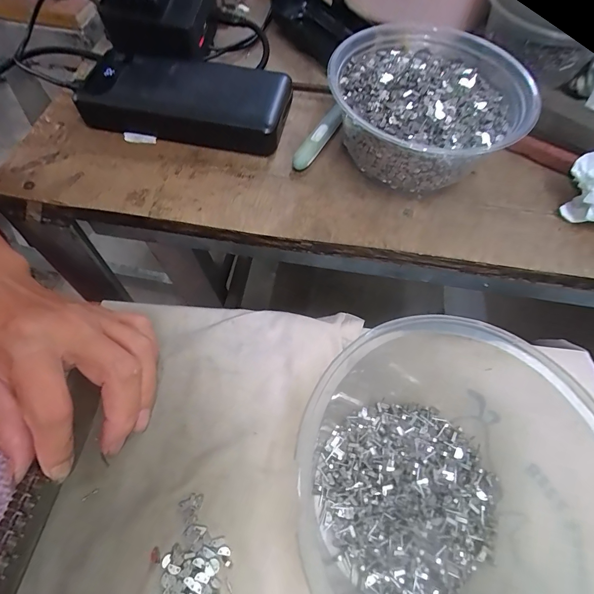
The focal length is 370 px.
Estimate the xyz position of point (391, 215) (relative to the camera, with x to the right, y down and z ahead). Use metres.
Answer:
(0.067, -0.058, 0.261)

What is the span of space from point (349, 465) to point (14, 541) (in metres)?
0.166

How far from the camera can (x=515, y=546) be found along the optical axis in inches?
8.00

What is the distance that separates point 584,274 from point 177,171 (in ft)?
0.961

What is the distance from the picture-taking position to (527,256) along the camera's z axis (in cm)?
24.6

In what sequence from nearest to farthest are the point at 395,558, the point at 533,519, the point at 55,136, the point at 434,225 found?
the point at 395,558 → the point at 533,519 → the point at 434,225 → the point at 55,136

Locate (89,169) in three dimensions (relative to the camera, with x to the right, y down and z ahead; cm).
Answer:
(-15.4, -9.5, 27.4)

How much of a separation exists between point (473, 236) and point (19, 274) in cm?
29.9

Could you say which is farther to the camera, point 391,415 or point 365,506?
point 391,415

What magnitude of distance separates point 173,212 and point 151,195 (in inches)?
0.88

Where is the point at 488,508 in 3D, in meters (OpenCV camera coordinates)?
(0.104, 0.115, 0.200)

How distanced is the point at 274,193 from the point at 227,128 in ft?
0.193

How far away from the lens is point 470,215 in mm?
265

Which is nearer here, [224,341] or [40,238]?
[224,341]

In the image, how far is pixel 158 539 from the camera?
0.186 meters

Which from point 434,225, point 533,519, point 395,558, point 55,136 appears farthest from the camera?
point 55,136

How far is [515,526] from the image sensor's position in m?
0.207

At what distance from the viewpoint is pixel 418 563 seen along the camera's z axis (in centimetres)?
18.7

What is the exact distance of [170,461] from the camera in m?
0.203

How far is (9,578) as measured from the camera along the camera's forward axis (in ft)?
0.543

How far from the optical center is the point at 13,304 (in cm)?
19.3

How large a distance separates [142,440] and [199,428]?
0.106ft

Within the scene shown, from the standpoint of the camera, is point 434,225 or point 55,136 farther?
point 55,136
